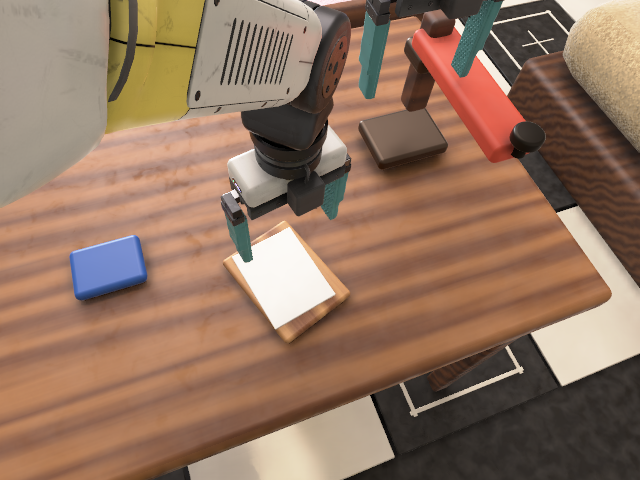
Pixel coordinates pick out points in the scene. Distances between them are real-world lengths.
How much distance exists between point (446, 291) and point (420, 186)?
0.19 m

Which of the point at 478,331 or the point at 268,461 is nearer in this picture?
the point at 478,331

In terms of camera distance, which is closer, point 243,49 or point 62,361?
point 243,49

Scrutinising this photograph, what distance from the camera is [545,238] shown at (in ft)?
2.44

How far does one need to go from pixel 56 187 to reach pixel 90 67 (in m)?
0.73

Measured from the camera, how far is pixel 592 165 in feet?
5.27

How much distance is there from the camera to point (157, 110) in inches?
6.29

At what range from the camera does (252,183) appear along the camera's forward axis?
1.389ft

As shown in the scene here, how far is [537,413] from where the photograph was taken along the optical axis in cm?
137.0

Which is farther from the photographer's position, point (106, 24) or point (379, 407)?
point (379, 407)

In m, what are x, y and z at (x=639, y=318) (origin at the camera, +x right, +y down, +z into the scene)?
(1.051, 0.258, 1.518)

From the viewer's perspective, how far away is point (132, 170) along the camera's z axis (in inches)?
30.08

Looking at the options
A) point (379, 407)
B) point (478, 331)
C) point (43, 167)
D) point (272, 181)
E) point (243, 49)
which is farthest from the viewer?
point (379, 407)

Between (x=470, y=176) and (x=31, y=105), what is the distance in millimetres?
772

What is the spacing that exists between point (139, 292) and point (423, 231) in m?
0.44

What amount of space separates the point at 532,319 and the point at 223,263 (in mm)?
462

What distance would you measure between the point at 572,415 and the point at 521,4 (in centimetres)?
196.1

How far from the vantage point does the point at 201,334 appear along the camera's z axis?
2.094 feet

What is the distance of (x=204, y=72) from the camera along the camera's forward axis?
0.18 metres

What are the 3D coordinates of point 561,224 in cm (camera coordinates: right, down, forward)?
(39.8, -2.6, 76.0)

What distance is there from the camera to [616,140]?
157.7cm

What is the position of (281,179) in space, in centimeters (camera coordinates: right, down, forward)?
(-3.6, -5.6, 43.0)

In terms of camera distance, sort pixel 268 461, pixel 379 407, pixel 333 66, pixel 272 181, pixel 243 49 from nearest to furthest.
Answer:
pixel 243 49
pixel 333 66
pixel 272 181
pixel 268 461
pixel 379 407
